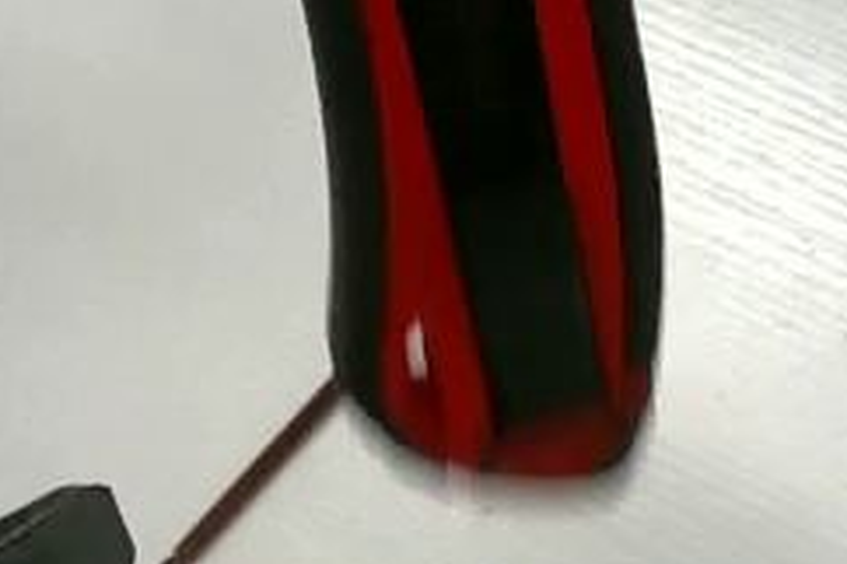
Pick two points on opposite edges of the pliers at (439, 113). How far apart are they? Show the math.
Real size ≈ 3.5 cm
Endpoints: (325, 132), (646, 81)
Size in the image = √((646 − 325)² + (132 − 81)²) = 325 px
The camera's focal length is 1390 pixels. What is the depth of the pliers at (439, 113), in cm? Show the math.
Distance = focal length × real size / size in the image = 1390 × 3.5 / 325 = 15.0 cm
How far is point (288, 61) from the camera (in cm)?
42.7
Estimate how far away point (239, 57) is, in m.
0.43
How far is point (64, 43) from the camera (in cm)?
45.5
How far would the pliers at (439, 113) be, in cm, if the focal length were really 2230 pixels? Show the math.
Distance = focal length × real size / size in the image = 2230 × 3.5 / 325 = 24.0 cm
